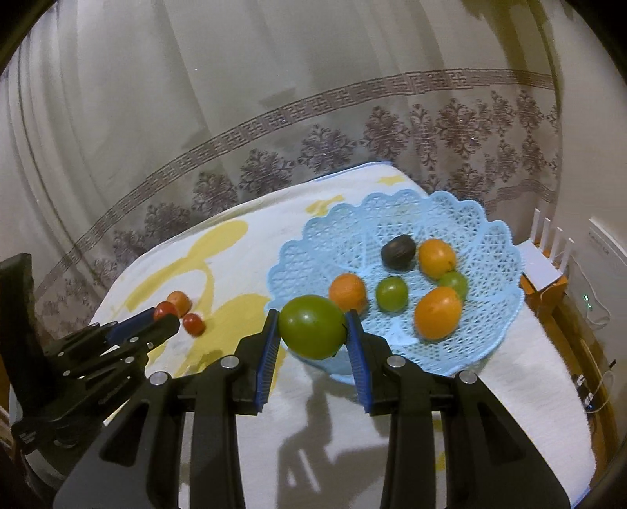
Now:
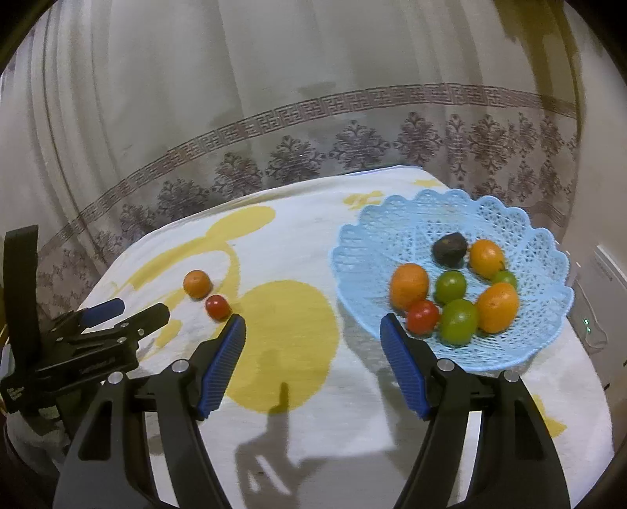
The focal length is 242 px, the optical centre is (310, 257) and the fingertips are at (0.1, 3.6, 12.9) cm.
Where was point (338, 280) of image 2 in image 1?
[273, 297]
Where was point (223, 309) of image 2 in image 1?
[197, 326]
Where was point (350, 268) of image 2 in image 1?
[292, 282]
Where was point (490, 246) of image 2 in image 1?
[439, 246]
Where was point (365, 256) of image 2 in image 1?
[310, 268]
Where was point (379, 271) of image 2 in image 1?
[325, 282]
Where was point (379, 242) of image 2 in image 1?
[327, 252]
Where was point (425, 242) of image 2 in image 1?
[376, 247]
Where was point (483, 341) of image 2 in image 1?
[424, 348]
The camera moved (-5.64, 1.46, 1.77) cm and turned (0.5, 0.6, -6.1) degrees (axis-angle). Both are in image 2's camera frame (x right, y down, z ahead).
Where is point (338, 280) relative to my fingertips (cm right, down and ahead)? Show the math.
Match in image 1: (273, 297)
Lens distortion: small
Without the rotation = (273, 297) rotated by (-0.5, -0.6, 6.1) degrees = (266, 295)
Parallax in x = 266 − 338 = -72 px
Pixels from centre = 266 − 310 = -44 px
Depth = (focal length × move right − pixels from centre × move ahead) ÷ parallax = (242 × (-5.64) − (-44) × 1.77) ÷ (-72) = (-1364.88 − (-77.88)) ÷ (-72) = -1287 ÷ (-72) = 17.9 cm
Right of the camera = (x − centre x) × depth ÷ focal length = (338 − 310) × 17.9 ÷ 242 = 2.1 cm
Down from the camera = (y − centre y) × depth ÷ focal length = (280 − 257) × 17.9 ÷ 242 = 1.7 cm
Offset = (right, down, depth) − fingertips = (2.1, 1.7, 17.9) − (0.1, 3.6, 12.9) = (2.0, -1.9, 5.0) cm
Between the fingers? no
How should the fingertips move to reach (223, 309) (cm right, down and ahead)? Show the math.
Match in image 1: (197, 326)
Lens distortion: too large to triangulate
Depth ≈ 25.5 cm
Right of the camera ≈ -9.8 cm
Down from the camera ≈ 6.0 cm
Offset = (right, down, depth) − fingertips = (-9.8, 6.0, 25.5) − (0.1, 3.6, 12.9) = (-9.9, 2.4, 12.6) cm
Between the fingers? no
